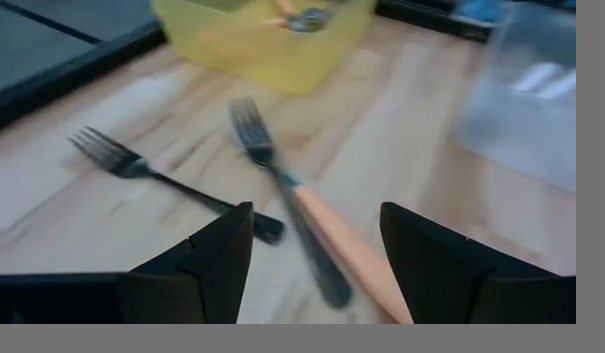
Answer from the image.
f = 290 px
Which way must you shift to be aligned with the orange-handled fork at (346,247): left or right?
Right
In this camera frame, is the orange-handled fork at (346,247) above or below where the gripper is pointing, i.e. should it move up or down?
Down
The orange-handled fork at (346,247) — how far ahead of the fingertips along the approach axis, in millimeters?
About 56 mm
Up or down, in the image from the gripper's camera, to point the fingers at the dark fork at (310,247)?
Down
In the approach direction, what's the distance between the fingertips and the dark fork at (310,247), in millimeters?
About 61 mm
